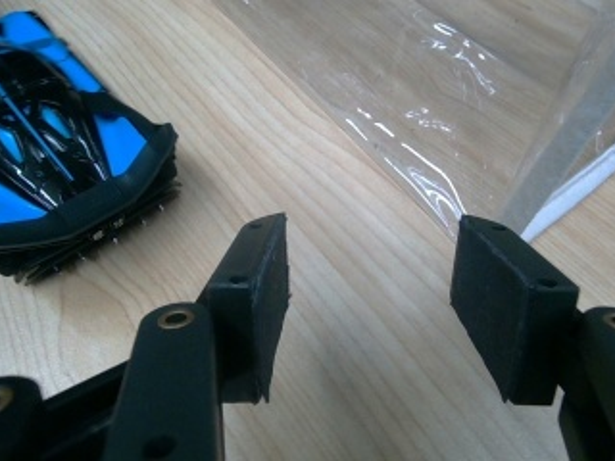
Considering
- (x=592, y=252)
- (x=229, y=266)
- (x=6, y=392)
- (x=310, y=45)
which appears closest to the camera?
(x=6, y=392)

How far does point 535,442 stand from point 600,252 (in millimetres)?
79

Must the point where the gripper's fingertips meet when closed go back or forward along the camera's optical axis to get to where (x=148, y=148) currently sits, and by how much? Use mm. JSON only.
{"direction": "forward", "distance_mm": 20}

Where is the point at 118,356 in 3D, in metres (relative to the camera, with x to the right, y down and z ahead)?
(-0.058, 0.039, 0.131)

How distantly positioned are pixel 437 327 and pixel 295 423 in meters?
0.06

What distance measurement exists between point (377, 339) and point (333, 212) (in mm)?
52

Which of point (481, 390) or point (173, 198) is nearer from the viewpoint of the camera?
point (481, 390)

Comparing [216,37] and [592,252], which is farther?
[216,37]

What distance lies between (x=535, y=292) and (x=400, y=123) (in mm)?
135

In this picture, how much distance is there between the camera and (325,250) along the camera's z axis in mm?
152

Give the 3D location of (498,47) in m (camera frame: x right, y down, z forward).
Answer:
(0.106, -0.101, 0.224)

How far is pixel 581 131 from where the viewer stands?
0.305ft

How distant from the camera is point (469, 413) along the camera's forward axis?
4.79 inches

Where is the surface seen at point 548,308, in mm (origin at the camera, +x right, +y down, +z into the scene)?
(40, 13, 68)

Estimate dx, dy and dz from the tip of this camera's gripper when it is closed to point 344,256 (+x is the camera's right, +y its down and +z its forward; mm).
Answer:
(-1, 3, 39)

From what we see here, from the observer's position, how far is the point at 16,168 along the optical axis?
0.469 ft

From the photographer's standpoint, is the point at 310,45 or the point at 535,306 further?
the point at 310,45

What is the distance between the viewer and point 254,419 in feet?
0.40

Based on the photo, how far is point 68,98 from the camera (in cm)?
15.6

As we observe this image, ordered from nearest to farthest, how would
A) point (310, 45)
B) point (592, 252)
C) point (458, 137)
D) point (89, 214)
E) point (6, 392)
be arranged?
point (6, 392)
point (89, 214)
point (592, 252)
point (458, 137)
point (310, 45)

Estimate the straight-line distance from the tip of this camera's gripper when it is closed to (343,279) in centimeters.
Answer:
3.6

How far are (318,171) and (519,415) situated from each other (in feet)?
0.37

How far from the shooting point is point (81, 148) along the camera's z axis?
14.5 centimetres

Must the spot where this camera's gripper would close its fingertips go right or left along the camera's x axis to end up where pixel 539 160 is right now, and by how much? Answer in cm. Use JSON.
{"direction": "right", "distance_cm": 4.8}

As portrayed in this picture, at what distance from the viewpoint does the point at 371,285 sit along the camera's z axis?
5.70 inches

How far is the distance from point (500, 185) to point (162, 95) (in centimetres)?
15.6

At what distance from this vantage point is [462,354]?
13.1cm
